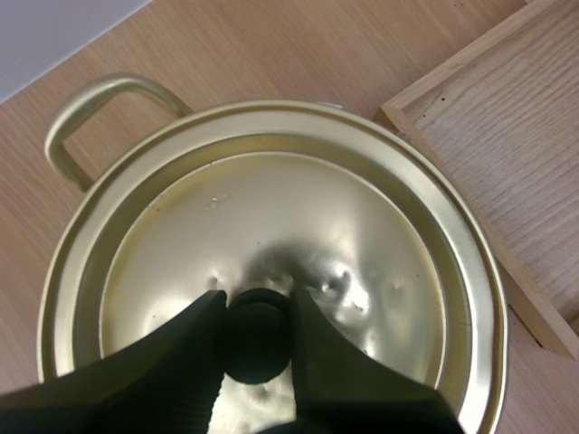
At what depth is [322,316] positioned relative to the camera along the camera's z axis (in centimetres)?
10.1

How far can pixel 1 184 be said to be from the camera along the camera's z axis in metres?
0.213

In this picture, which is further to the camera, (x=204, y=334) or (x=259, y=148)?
(x=259, y=148)

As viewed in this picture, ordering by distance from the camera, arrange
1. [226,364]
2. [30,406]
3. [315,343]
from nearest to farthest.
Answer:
[30,406], [315,343], [226,364]

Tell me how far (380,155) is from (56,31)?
0.216 meters

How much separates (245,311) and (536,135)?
19.3cm

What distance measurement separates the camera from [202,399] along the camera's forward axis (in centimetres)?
9.5

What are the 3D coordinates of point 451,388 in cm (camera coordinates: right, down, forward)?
(5.7, 6.3, 12.7)

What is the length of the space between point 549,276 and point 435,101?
4.55 inches

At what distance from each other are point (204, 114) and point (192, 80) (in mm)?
98

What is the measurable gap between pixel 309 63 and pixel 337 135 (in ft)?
0.341

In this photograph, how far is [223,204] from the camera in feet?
0.461

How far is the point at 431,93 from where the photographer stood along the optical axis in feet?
0.649

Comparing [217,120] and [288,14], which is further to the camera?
[288,14]

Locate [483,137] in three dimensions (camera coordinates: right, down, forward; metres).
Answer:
(0.107, -0.045, 0.200)

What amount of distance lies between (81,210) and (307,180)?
8.7 cm

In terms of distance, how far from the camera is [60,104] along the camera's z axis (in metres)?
0.217

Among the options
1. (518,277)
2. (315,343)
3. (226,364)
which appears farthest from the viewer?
(518,277)

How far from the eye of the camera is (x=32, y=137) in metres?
0.215

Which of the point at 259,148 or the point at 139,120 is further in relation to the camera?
the point at 139,120

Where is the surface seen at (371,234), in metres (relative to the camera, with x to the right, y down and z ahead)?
(0.030, 0.007, 0.138)

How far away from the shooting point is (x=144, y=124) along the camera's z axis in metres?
0.215

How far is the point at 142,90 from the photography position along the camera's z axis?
12.9 cm
